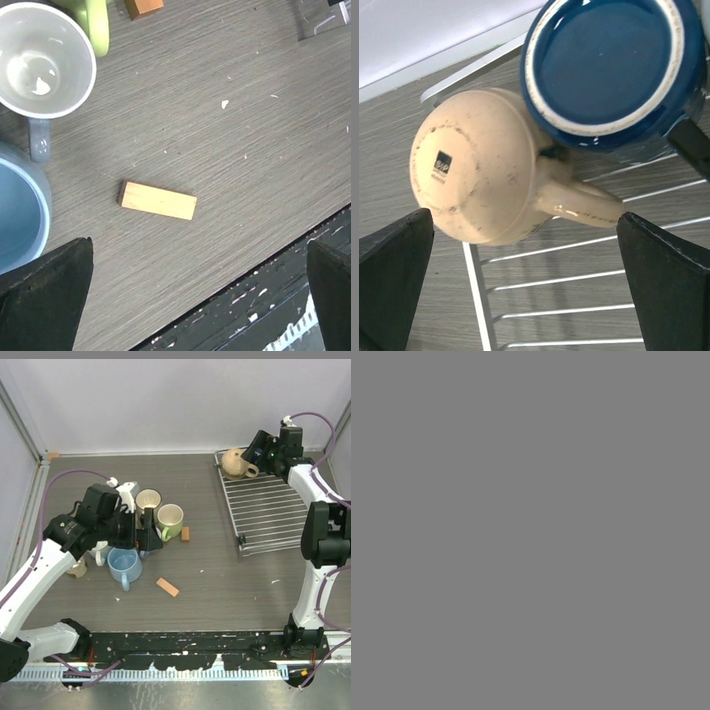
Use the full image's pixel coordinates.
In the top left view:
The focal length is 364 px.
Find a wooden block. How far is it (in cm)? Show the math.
Location: (157, 200)
Endpoints: (119, 192), (194, 209)
Size in pixels = √((194 - 119)² + (209 - 192)²) = 77 px
Actual size ≈ 7.8 cm
Depth = focal length · actual size / size in pixels = 364 · 7.8 / 77 = 36.9 cm
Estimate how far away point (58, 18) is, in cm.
22.7
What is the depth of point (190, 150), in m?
0.374
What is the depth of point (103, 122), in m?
0.331
